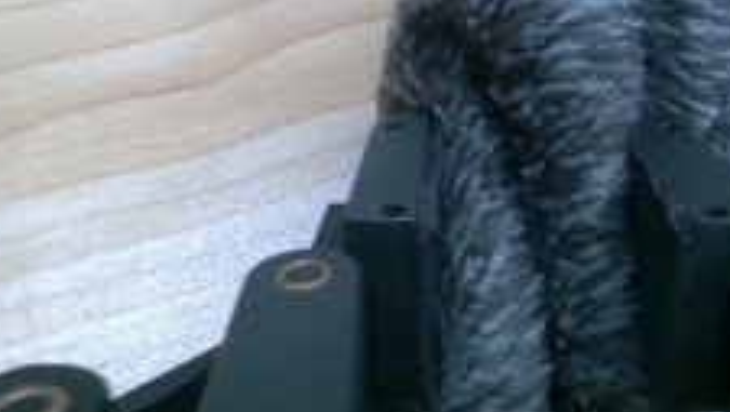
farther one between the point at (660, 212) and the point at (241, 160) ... the point at (241, 160)
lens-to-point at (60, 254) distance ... 13.6 centimeters
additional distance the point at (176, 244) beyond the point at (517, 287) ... 4.6 centimeters
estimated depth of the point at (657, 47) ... 9.2 centimeters
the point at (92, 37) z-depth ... 15.4 centimeters
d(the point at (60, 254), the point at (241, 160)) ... 3.5 centimeters
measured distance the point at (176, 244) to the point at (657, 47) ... 9.1 centimeters
